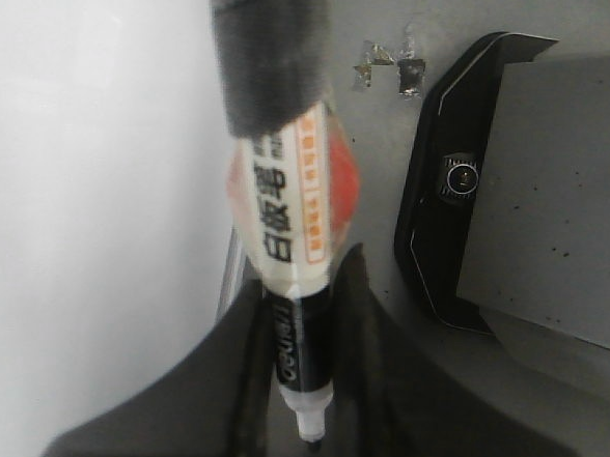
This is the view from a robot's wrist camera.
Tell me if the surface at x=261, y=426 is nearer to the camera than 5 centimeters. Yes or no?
no
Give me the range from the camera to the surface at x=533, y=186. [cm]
Roughly 67.2 centimeters from the viewpoint.
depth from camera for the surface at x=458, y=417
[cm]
Close to 7.0 centimeters.
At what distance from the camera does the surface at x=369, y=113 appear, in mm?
Roughly 1000 millimeters from the viewpoint.
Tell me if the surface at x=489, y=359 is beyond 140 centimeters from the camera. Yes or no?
no
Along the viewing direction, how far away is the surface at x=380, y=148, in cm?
Estimated at 100.7 centimeters.
